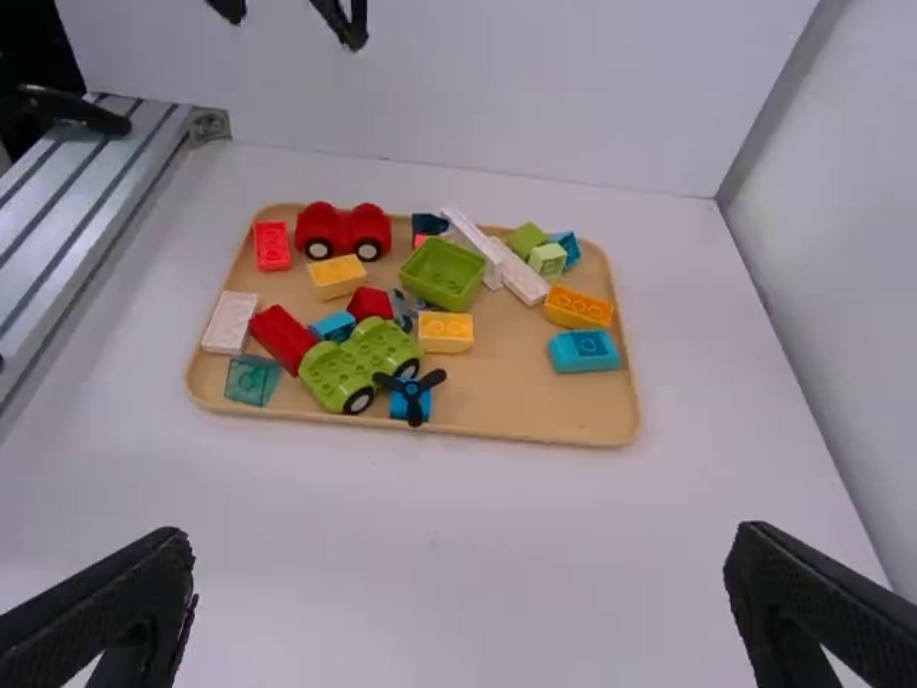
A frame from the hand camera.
(1) In which direction and by how much should the end effector translate sideways to align with the blue block at (x=578, y=350)? Give it in cm. Positive means right.
Solution: 10.4
(2) How big is the gap between the gripper tips and the yellow block at (x=444, y=333)? Give it in cm.
Solution: 40.5
(3) What advance is still needed to bring the fingertips level with the blue block at (x=578, y=350)? Give it in cm.
Solution: 38.8
